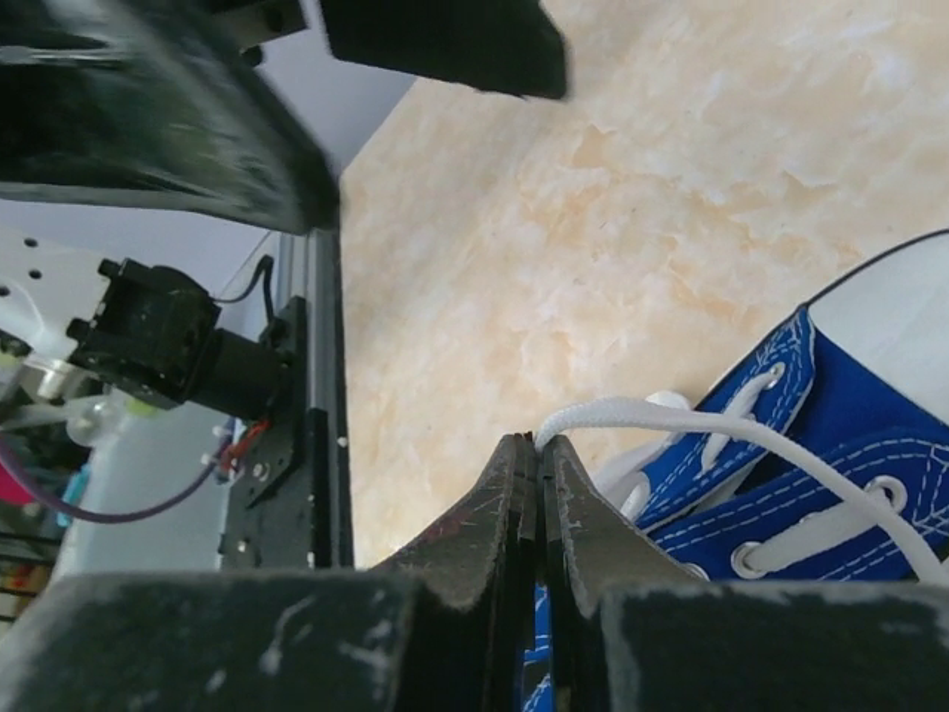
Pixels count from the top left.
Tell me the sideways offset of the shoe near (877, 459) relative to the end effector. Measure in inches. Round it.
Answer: right 3 inches
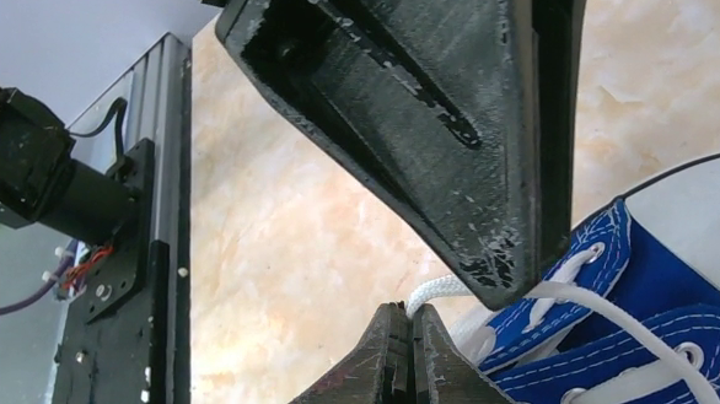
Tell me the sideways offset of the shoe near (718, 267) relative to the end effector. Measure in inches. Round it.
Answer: right 4 inches
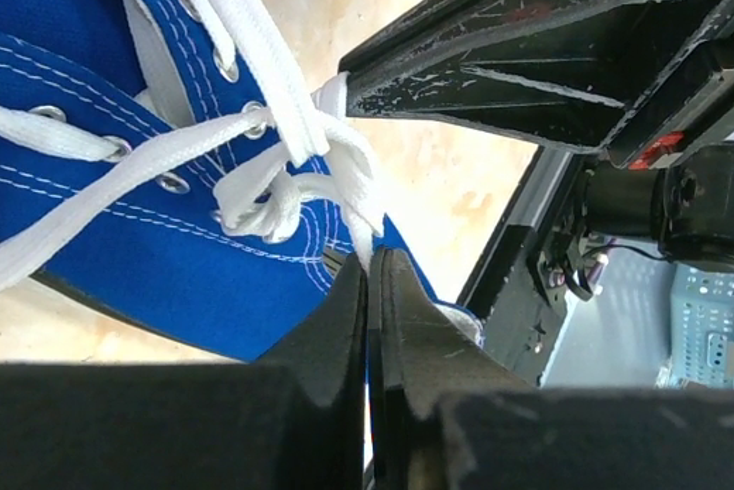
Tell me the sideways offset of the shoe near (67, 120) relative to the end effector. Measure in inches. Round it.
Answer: left 3 inches
